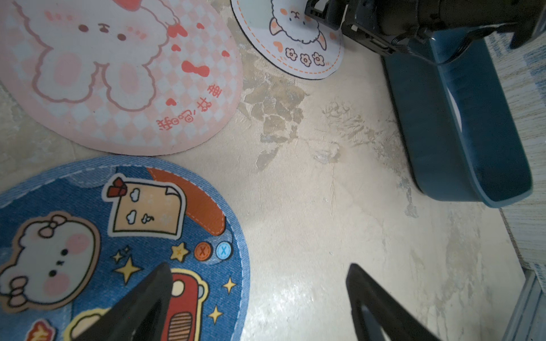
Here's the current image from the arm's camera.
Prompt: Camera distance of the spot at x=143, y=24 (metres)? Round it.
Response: about 0.16 m

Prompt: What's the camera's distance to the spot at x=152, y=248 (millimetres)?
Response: about 136 mm

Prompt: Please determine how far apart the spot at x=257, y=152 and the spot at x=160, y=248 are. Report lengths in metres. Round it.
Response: about 0.11 m

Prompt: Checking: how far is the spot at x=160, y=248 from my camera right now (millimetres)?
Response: about 138 mm

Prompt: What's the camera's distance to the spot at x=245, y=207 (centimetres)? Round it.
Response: about 17 cm

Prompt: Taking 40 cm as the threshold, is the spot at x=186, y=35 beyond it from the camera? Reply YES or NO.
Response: NO

